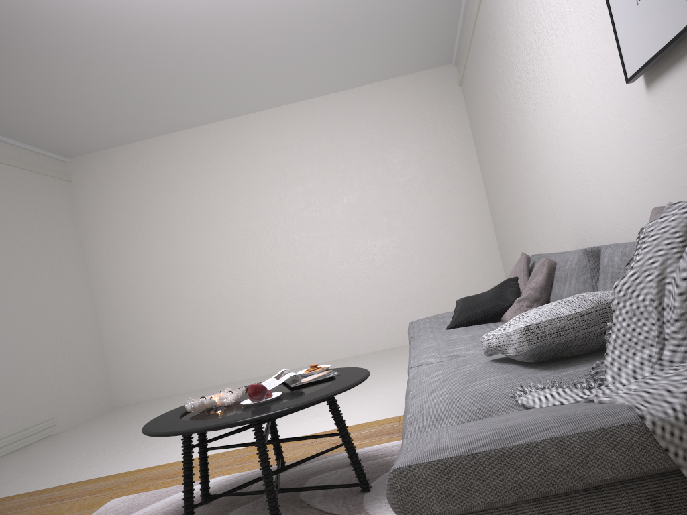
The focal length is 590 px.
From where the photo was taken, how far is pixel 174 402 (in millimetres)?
6654

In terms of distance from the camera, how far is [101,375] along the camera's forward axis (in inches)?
288

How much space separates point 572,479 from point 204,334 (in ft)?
22.7

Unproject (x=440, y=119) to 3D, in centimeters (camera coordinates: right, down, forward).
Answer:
(89, -169, 723)

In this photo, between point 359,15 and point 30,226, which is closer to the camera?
point 359,15

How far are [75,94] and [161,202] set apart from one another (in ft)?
6.50

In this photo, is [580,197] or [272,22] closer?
[580,197]

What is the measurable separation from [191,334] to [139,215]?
1649 mm

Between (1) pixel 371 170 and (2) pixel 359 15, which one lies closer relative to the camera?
(2) pixel 359 15

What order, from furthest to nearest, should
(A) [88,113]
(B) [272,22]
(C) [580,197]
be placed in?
(A) [88,113] > (B) [272,22] > (C) [580,197]

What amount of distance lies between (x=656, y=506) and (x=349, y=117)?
22.1 feet

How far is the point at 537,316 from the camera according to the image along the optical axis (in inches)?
67.7

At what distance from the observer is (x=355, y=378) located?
2.38m

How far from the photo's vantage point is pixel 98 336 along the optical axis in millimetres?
7444

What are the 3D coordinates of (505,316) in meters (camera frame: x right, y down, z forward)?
(0.70, 0.30, 3.02)

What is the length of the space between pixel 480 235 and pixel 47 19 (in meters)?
4.87

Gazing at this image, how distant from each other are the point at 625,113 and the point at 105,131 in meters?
6.06

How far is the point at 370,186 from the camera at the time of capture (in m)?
7.28

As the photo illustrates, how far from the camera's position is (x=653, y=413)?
3.09 feet

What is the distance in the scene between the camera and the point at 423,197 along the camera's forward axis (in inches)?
284

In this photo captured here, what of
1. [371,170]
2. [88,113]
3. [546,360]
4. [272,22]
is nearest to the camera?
[546,360]

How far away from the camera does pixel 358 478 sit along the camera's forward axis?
231 cm

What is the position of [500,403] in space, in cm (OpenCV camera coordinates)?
(32, 35, 143)
